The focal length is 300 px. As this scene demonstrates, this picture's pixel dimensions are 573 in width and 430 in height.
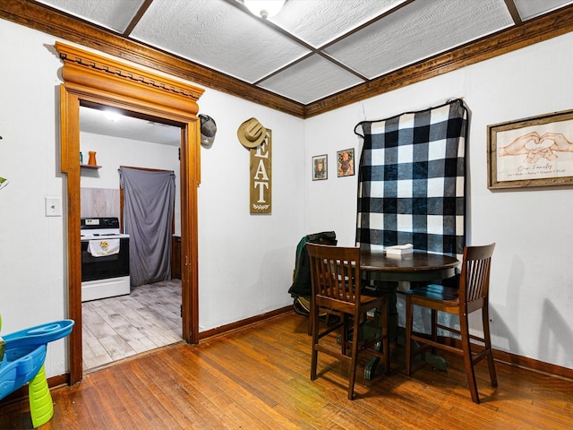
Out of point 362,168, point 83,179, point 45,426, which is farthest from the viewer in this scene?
point 83,179

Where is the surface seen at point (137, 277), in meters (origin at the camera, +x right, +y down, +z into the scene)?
(-2.54, 1.06, 5.16)

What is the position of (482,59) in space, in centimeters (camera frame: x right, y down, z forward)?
(160, -127, 247)

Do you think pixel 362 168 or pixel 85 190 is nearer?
pixel 362 168

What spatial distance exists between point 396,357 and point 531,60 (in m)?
2.50

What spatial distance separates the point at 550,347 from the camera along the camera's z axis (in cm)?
219

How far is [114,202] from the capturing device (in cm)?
511

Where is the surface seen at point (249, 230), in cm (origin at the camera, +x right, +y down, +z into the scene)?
(-41, 17, 330)

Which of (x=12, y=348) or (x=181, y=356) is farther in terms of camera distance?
(x=181, y=356)

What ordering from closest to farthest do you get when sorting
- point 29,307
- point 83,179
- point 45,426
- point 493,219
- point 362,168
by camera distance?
point 45,426, point 29,307, point 493,219, point 362,168, point 83,179

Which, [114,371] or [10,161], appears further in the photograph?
[114,371]

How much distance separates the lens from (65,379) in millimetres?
2111

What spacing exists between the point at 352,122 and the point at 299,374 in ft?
8.45

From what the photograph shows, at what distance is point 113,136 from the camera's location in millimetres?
5062

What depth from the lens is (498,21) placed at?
7.08 ft

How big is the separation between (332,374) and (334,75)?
8.72 ft

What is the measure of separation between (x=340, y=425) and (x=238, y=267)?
5.93 feet

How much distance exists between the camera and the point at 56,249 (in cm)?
210

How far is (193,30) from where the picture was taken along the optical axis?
221cm

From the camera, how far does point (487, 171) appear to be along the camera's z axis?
2449 millimetres

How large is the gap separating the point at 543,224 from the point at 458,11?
162 cm

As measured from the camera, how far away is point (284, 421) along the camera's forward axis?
1742mm

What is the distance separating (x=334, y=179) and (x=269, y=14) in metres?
1.99
